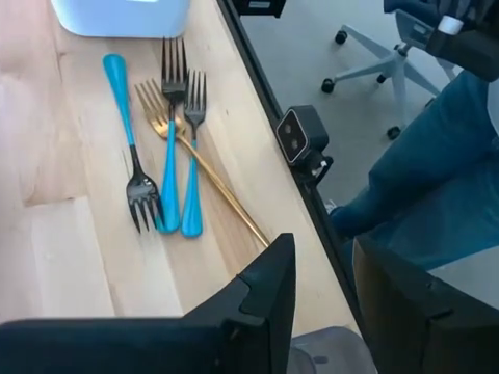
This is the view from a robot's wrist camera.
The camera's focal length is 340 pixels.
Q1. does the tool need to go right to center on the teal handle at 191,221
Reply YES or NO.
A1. NO

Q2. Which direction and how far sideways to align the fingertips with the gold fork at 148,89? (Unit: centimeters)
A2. Roughly 16.0cm left for the gold fork at 148,89.

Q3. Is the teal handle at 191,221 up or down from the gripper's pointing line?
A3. The gripper should go down.

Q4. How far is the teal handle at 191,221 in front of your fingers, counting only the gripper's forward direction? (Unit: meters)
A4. Still 0.173m.

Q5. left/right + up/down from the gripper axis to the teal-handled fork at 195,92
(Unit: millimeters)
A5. Move 116mm left and 31mm up.

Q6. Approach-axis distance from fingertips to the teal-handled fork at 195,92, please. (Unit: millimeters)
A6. Still 274mm.

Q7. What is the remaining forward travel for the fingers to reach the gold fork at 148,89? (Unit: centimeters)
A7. That'd be 25.8cm.

